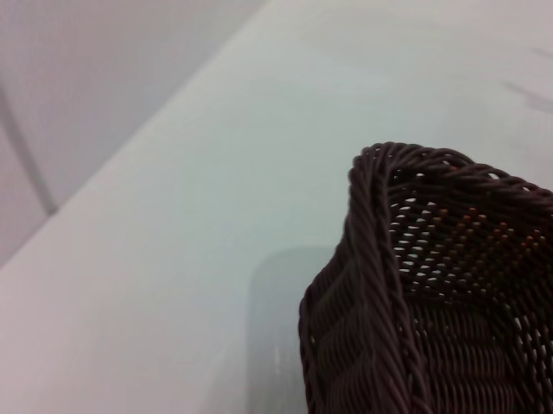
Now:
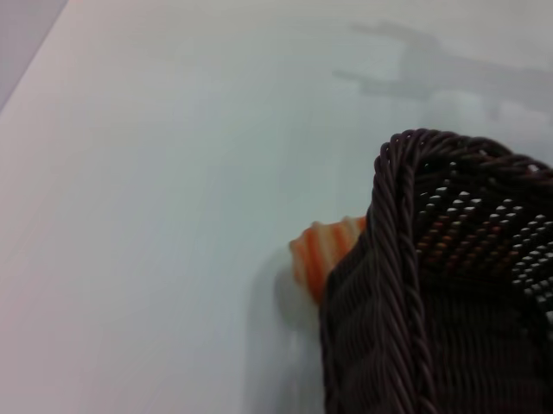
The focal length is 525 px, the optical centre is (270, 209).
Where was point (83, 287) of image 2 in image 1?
[246, 210]
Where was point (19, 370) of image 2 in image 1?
[184, 255]
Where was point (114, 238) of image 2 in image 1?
[278, 181]
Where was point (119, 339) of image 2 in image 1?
[264, 257]
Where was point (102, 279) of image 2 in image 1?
[261, 209]
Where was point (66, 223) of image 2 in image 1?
[245, 160]
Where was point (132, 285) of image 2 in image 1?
[284, 220]
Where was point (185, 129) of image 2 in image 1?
[358, 112]
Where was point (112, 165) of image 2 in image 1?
[291, 125]
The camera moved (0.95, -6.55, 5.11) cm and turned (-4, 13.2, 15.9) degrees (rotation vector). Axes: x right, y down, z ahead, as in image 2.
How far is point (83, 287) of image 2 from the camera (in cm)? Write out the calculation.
In image 1: (246, 210)
Lens distortion: small
Without the rotation = (246, 210) rotated by (4, -13.2, -15.9) degrees = (119, 197)
Disparity in y = 197 - 287 = -90 px
Pixels from centre = 197 - 209 = -12 px
Depth = (focal length * move down - pixels from centre * move ahead) / disparity = (525 * (-6.55) - (-12) * 5.11) / (-90) = (-3438.75 - (-61.32)) / (-90) = -3377.43 / (-90) = 37.5 cm
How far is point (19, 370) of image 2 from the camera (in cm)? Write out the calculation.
In image 1: (184, 255)
Lens distortion: small
Without the rotation = (184, 255) rotated by (4, -13.2, -15.9) degrees = (67, 261)
Disparity in y = 261 - 370 = -109 px
Pixels from centre = 261 - 209 = 52 px
Depth = (focal length * move down - pixels from centre * move ahead) / disparity = (525 * (-6.55) - 52 * 5.11) / (-109) = (-3438.75 - 265.72) / (-109) = -3704.47 / (-109) = 34.0 cm
